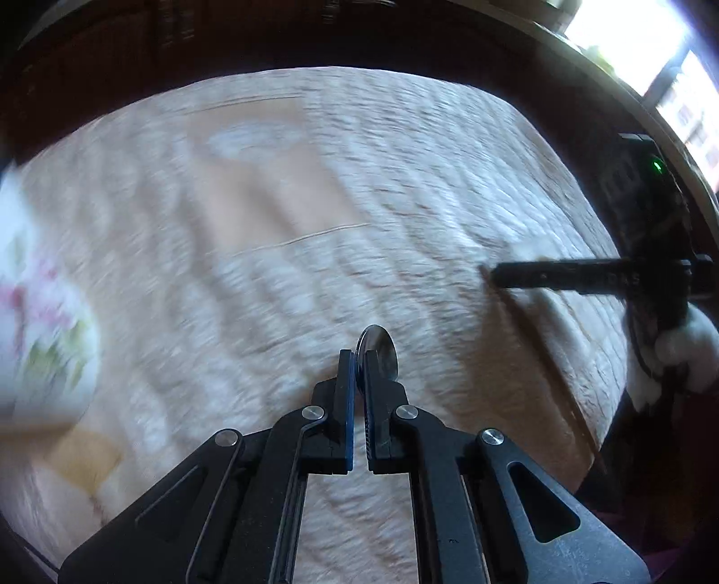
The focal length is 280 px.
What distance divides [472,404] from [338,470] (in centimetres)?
10.5

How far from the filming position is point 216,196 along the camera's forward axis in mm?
150

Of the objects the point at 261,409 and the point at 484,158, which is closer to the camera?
the point at 261,409

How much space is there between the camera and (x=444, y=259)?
183mm

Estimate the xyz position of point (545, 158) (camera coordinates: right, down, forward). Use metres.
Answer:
(0.263, -0.188, 0.285)

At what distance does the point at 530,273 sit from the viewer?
0.160m

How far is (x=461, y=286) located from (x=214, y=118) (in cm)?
20.7

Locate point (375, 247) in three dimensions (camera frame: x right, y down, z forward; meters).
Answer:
(0.012, -0.029, 0.171)

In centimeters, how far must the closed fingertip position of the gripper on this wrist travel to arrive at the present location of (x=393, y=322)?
3.6

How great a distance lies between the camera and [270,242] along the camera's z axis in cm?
15.2

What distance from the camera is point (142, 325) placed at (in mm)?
114

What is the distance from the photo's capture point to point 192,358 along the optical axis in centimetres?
11.6

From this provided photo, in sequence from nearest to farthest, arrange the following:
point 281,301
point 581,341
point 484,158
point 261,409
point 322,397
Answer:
point 322,397
point 261,409
point 281,301
point 581,341
point 484,158

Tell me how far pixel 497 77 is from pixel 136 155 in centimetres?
81.9

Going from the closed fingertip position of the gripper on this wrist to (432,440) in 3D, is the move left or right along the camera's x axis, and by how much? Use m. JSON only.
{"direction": "right", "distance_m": 0.021}

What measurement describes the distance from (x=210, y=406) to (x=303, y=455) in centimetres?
6.8

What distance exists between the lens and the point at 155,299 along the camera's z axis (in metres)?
0.122

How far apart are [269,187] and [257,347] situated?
0.101 m

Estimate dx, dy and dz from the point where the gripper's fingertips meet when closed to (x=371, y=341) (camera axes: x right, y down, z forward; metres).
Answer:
(0.008, -0.012, 0.004)

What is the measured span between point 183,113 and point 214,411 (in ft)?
0.622

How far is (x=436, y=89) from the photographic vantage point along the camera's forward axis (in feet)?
0.807

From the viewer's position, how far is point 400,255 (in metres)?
0.174

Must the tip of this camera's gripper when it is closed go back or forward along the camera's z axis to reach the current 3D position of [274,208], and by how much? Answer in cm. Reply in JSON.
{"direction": "forward", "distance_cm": 2.9}

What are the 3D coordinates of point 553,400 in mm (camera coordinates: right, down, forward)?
(146, 79, 155)

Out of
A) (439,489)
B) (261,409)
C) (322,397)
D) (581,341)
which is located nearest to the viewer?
(439,489)

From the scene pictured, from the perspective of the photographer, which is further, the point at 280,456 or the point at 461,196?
the point at 461,196

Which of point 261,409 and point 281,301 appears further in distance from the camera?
point 281,301
